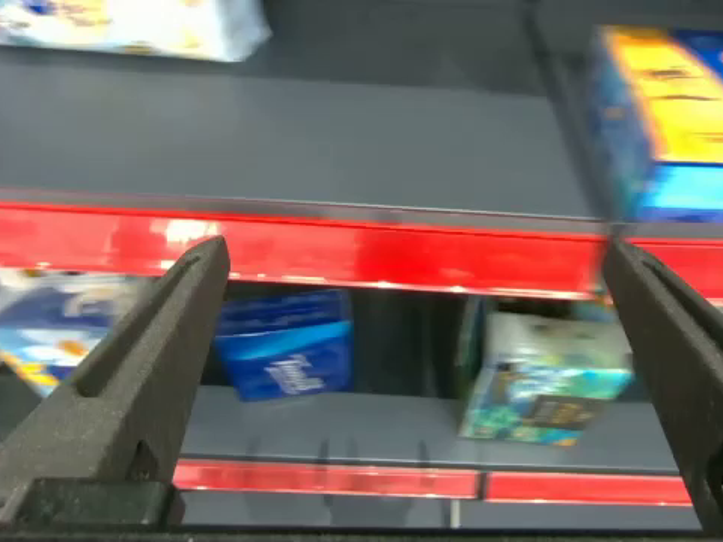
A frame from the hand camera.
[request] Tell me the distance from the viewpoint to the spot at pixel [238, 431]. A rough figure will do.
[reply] around 63 centimetres
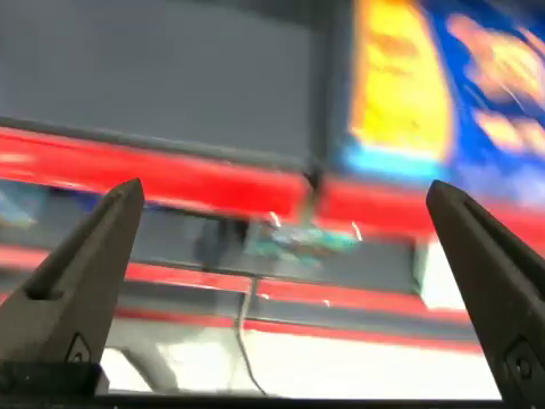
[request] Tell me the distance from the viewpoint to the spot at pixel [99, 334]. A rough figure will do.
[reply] around 9 centimetres
